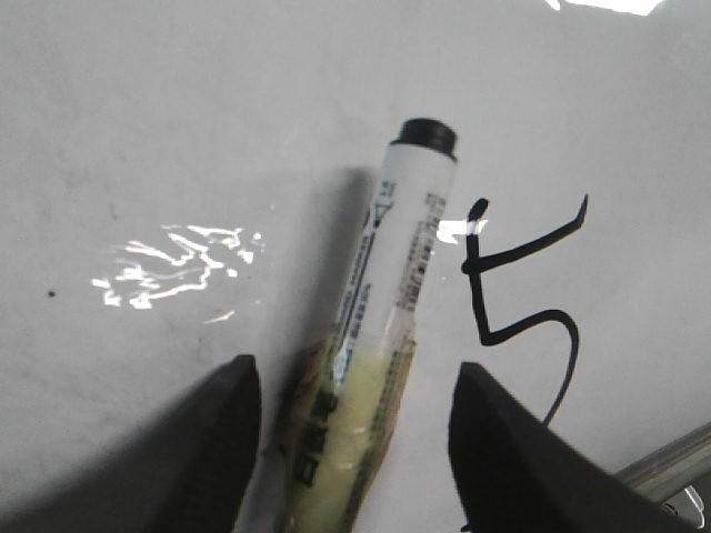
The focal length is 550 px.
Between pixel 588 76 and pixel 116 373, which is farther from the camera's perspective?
pixel 588 76

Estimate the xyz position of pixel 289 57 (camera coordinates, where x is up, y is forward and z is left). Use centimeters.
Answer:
(3.8, 11.1, 1.3)

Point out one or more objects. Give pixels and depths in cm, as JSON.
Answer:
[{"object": "white marker", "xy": [389, 322], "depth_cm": 11.0}]

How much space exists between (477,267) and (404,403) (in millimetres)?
40

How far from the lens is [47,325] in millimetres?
96

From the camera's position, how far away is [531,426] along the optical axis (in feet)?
0.29

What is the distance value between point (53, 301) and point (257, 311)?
0.04m

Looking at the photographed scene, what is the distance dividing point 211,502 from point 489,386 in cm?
5.1

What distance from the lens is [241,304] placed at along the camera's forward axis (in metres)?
0.11

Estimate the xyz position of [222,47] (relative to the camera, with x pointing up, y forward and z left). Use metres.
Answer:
(0.037, 0.104, 0.025)

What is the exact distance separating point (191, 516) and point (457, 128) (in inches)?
3.99

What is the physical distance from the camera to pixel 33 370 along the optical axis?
96 mm

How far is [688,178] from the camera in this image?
0.656 ft

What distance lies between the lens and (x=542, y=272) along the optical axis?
16.0 cm

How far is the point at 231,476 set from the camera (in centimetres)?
9.6

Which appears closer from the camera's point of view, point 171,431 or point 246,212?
point 171,431

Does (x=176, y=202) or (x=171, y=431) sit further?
(x=176, y=202)

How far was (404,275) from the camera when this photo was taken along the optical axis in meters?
0.11
